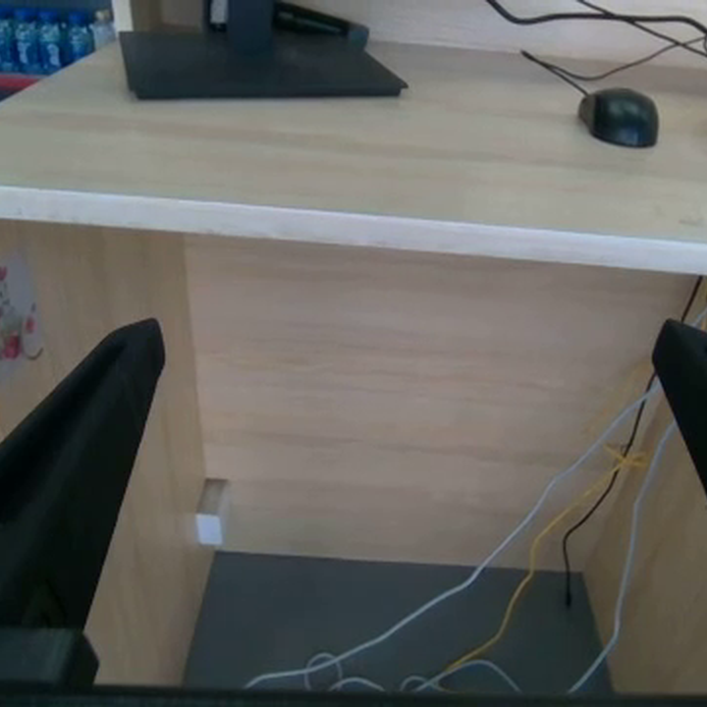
The distance separating the bottle seen at (81, 36) and the black mouse seen at (617, 114) is roughly 115.9 cm.
The bottle seen at (81, 36) has a depth from the camera of 124.0 cm.
The width across the black mouse works out to 5.5 cm.
